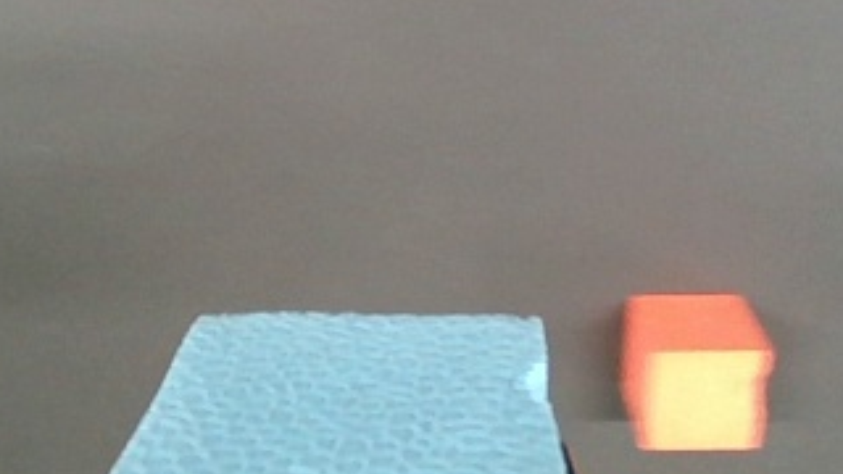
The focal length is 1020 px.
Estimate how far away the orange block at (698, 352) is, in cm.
55.7
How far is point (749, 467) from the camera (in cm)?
62.2
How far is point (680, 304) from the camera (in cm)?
57.6
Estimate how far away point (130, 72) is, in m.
0.546
